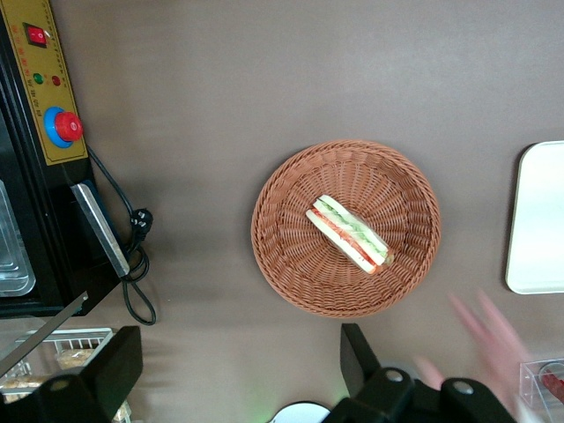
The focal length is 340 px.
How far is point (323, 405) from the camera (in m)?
0.702
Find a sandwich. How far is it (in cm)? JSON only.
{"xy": [348, 234], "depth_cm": 49.1}
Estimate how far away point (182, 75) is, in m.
0.529
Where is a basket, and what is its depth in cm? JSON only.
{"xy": [286, 264], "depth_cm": 59.3}
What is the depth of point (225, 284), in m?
0.632
